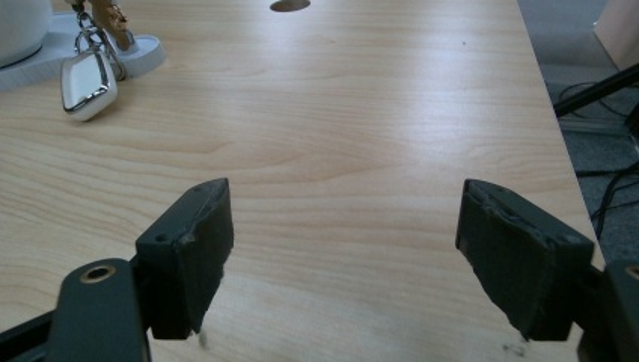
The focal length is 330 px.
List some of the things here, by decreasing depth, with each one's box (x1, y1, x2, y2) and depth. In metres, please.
white tray: [0, 12, 166, 92]; 0.330 m
brown figurine keychain: [62, 0, 134, 121]; 0.246 m
white key fob: [62, 50, 118, 121]; 0.242 m

